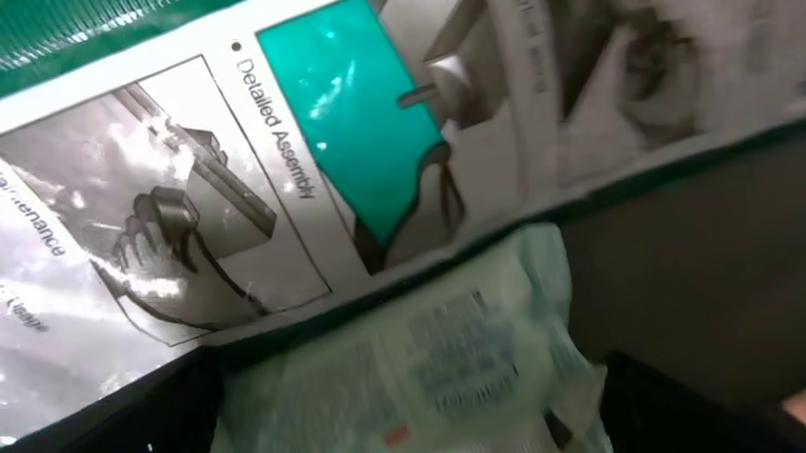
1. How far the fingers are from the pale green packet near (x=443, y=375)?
0.013 m
